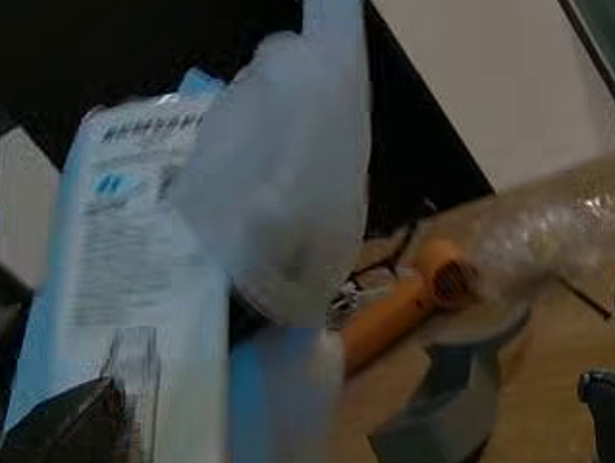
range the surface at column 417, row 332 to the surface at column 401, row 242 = 15.7 centimeters
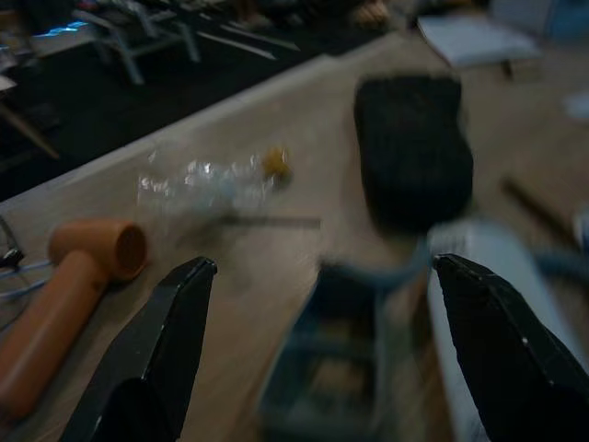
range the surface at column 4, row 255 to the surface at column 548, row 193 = 37.4 centimeters
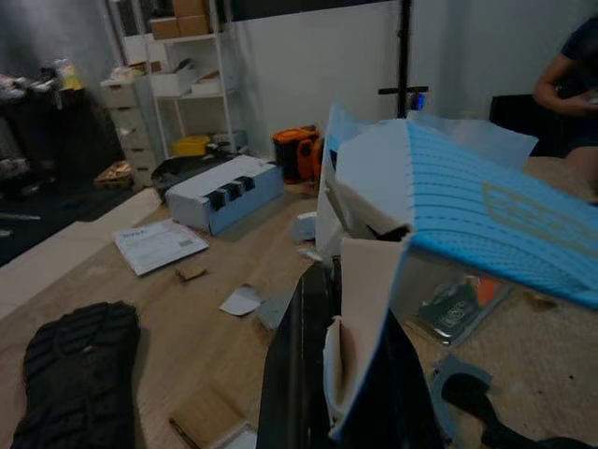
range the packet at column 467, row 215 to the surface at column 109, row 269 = 52.4 centimeters
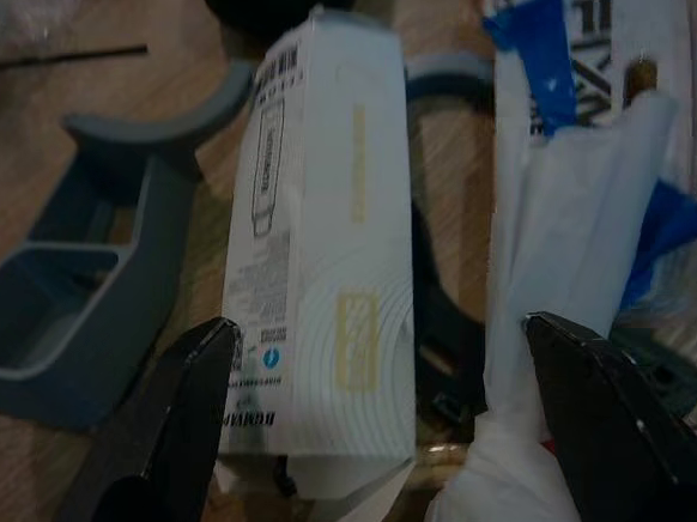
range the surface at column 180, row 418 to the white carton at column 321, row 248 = 5.9 centimeters
